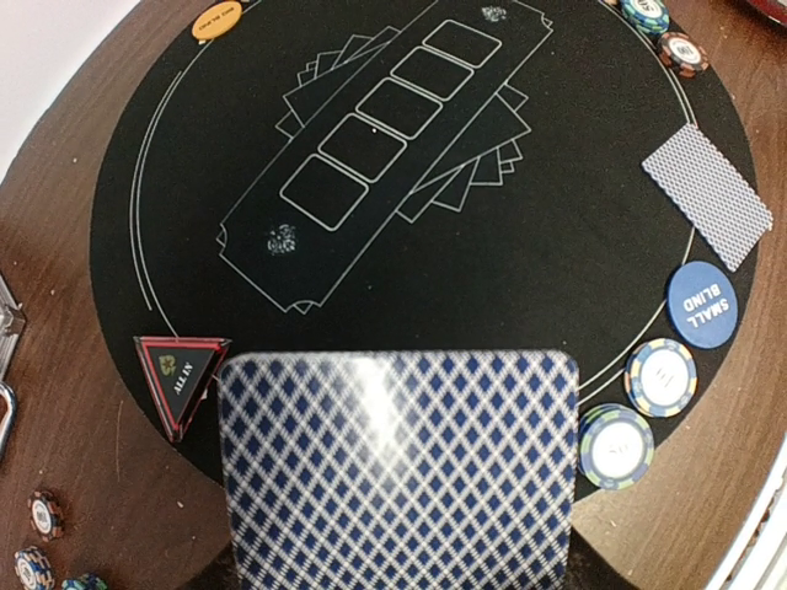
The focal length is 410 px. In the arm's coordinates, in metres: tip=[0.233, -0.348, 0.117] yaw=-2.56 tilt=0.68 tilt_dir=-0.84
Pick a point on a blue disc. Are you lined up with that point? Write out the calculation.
Blue disc: pixel (701, 295)
Spot straight below the gripper: (408, 521)
Error right in the image ≈ 0.149 m
Error up in the image ≈ 0.081 m
Image right, in the arm's axes = (cos(yaw), sin(yaw)) = (cos(-2.56), sin(-2.56)) = (-0.836, -0.549)
Image up, in the arm's axes = (-sin(yaw), cos(yaw)) = (0.549, -0.836)
Move = error right · image right + error up · image up = 0.149 · (-0.836, -0.549) + 0.081 · (0.549, -0.836) = (-0.080, -0.150) m
Target = tip + move = (0.233, -0.348) + (-0.080, -0.150) = (0.153, -0.498) m
Length of the move = √((-0.080)² + (-0.150)²) = 0.170 m
Lined up (within 0.02 m)? 0.170 ≥ 0.02, so no
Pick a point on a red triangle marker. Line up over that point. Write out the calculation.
Red triangle marker: pixel (178, 365)
Spot straight below the gripper: (408, 521)
Error right in the image ≈ -0.145 m
Error up in the image ≈ 0.047 m
Image right, in the arm's axes = (cos(yaw), sin(yaw)) = (cos(-2.56), sin(-2.56)) = (-0.836, -0.549)
Image up, in the arm's axes = (-sin(yaw), cos(yaw)) = (0.549, -0.836)
Move = error right · image right + error up · image up = -0.145 · (-0.836, -0.549) + 0.047 · (0.549, -0.836) = (0.147, 0.040) m
Target = tip + move = (0.233, -0.348) + (0.147, 0.040) = (0.380, -0.308) m
Length of the move = √(0.147² + 0.040²) = 0.152 m
Already lined up (within 0.02 m)? 0.152 ≥ 0.02, so no
